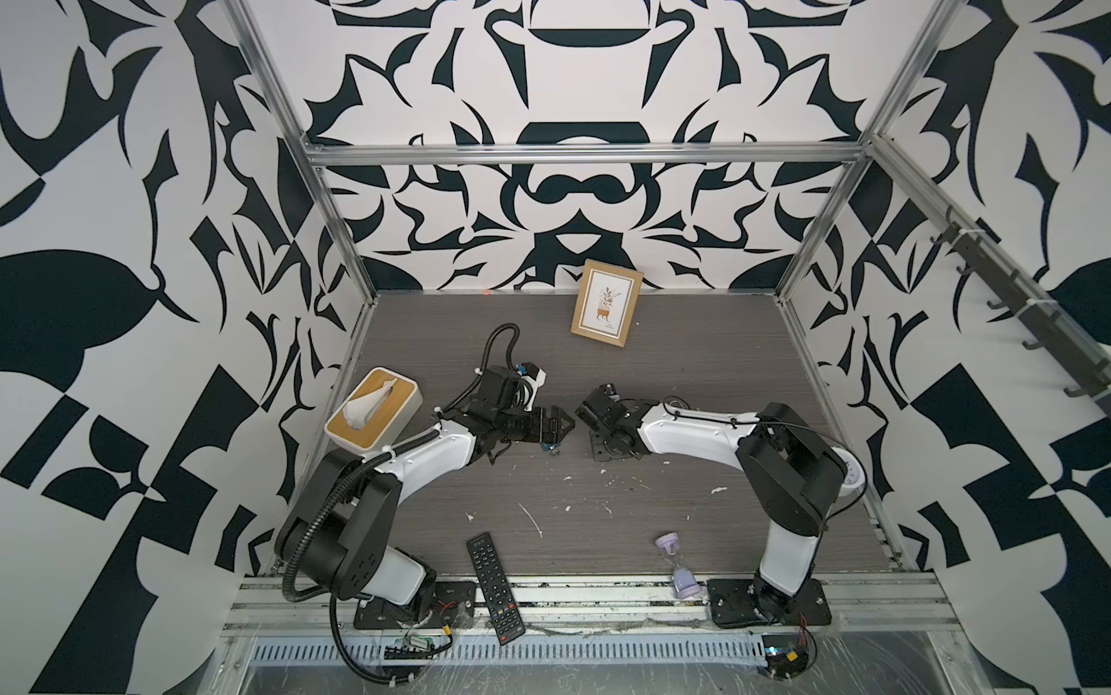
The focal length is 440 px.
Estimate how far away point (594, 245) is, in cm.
117.5
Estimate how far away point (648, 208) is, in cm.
108.9
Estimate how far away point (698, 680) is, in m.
0.69
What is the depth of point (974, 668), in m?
0.71
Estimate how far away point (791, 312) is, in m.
1.27
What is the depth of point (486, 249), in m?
1.18
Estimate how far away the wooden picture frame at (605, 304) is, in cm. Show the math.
Edges: (596, 341), (614, 266)
True span ~ 19.4 cm
Span in the image = sqrt((614 - 596)**2 + (341 - 266)**2) = 77 px
Depth = focal length * true span / span in the image = 440 * 19.4 / 77 = 110.9 cm
